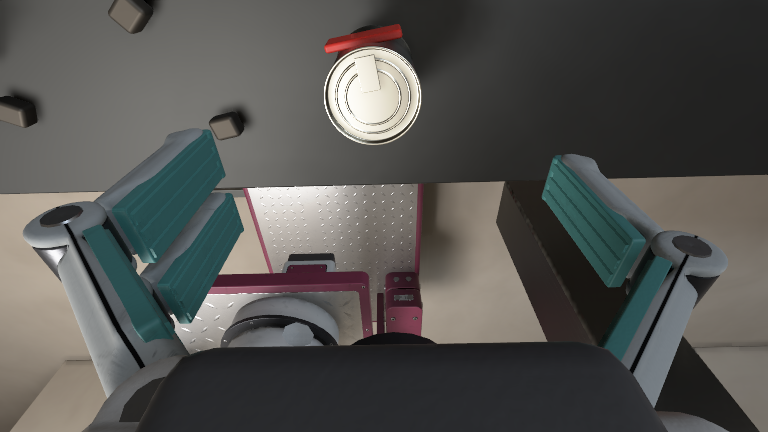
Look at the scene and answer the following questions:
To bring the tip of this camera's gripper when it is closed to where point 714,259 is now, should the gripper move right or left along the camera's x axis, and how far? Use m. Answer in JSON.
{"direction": "right", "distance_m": 0.075}

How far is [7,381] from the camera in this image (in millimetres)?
2113

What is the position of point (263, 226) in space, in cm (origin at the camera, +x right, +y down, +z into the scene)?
(-38.3, 3.3, 110.1)

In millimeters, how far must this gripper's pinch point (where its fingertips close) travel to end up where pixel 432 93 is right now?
236

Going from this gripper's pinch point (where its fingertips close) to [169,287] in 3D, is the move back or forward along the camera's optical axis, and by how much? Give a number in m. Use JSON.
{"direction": "back", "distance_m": 0.035}

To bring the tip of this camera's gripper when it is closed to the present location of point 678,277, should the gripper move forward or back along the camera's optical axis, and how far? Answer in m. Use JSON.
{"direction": "back", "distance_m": 0.055}

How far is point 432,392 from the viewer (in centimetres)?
2.1

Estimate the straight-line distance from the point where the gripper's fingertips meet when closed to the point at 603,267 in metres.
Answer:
0.075

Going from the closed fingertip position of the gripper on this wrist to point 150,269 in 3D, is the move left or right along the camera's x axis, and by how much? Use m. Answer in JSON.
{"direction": "left", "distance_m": 0.070}

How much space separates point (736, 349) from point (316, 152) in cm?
267.4

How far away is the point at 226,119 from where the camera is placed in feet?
1.095

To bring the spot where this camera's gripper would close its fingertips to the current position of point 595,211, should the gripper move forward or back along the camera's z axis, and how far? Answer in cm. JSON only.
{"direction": "back", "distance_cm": 3.1}

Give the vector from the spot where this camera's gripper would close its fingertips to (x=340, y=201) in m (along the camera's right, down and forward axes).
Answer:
(-0.133, -0.030, 0.913)

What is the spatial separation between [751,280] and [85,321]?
2374 mm

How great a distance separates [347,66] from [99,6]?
0.232 metres

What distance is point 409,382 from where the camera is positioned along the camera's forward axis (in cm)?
2.1

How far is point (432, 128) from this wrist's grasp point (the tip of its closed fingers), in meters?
0.245

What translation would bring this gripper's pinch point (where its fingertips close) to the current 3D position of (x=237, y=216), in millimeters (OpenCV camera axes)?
(-60, 14, 6)

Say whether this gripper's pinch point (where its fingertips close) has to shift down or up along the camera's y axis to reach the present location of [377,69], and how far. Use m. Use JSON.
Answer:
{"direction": "up", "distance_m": 0.089}

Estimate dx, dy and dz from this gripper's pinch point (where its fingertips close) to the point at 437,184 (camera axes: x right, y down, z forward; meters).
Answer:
(0.198, -0.104, 1.160)
